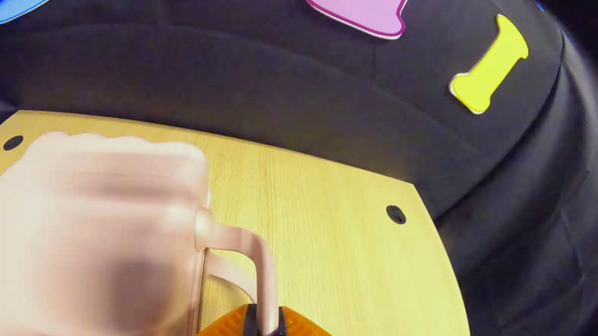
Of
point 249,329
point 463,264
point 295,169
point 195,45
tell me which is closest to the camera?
point 249,329

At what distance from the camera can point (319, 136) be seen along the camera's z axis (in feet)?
1.600

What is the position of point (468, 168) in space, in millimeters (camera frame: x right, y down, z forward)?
(499, -20, 588)

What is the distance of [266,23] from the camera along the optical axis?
0.941ft

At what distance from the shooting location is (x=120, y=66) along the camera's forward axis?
11.29 inches

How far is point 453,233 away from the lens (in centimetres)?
73.6

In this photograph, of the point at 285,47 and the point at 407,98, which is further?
the point at 407,98

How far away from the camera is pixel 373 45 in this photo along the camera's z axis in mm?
331

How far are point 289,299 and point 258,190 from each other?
0.217 metres

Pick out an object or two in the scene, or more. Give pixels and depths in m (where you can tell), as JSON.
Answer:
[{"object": "suitcase", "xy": [84, 262]}, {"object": "wooden desk", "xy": [343, 240], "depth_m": 0.405}]

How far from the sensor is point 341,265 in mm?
361

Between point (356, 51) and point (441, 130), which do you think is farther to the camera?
point (441, 130)

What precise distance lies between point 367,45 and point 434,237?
0.504 metres

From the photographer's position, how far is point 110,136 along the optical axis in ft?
1.242

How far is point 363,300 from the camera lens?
0.321 m

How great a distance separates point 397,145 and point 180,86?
17.58 inches

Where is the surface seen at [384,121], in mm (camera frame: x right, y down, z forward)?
(170, -107, 456)

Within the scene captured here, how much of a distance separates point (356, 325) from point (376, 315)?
0.157 feet
